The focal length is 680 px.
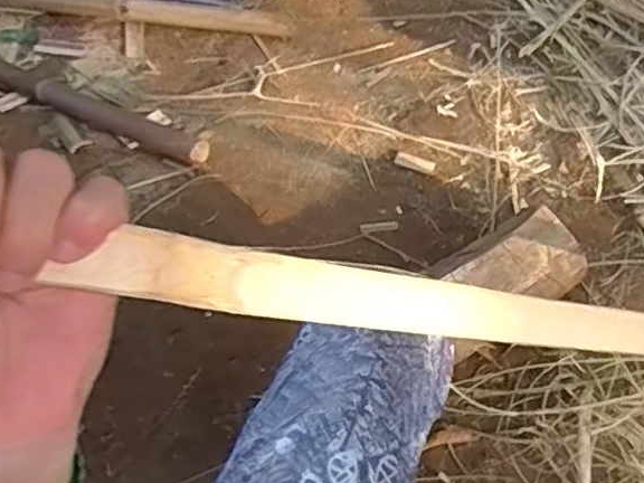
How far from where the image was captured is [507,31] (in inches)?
48.47

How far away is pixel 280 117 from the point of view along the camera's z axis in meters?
1.200

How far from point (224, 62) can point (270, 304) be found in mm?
1058

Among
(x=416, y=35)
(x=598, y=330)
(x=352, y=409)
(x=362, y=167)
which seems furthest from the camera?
(x=416, y=35)

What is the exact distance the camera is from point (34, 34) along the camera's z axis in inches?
54.64

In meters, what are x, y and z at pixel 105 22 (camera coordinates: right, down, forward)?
(-0.378, -0.392, 1.362)

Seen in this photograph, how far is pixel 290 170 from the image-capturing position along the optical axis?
1.147 meters

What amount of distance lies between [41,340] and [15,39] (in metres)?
1.275

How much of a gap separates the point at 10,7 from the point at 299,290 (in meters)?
1.314

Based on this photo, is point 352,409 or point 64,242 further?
point 352,409

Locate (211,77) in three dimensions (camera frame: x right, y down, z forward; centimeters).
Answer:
(-18.2, -28.3, 126.9)

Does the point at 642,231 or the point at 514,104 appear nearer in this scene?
the point at 642,231

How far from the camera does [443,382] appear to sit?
71.4 centimetres

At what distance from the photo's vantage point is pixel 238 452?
646mm

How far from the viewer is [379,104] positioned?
1199 millimetres

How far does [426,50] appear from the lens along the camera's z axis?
4.091 feet

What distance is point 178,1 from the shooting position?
1360 millimetres

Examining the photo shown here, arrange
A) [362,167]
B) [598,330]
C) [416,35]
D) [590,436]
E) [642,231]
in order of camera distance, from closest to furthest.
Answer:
[598,330], [590,436], [642,231], [362,167], [416,35]

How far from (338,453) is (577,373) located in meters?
0.421

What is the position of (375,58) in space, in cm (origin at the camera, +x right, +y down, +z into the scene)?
(10.2, -33.1, 126.8)

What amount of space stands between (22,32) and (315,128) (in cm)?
59.5

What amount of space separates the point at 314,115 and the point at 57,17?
1.735 feet

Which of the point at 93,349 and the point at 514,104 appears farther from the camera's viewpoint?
the point at 514,104
